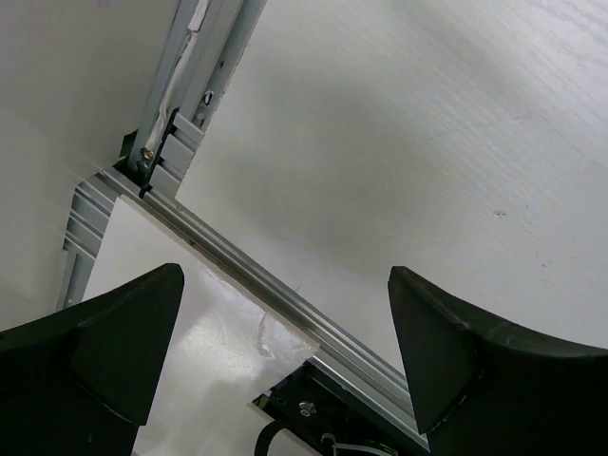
[request] In terms of distance to the camera, which is greater: pixel x=306, y=133 or pixel x=450, y=129?
[reply] pixel x=306, y=133
[request] In terms of distance to the camera, which is greater: pixel x=433, y=221 or pixel x=434, y=47?
[reply] pixel x=433, y=221
[request] In terms of distance to the camera, which is greater: pixel x=346, y=234 or pixel x=182, y=440?
[reply] pixel x=182, y=440
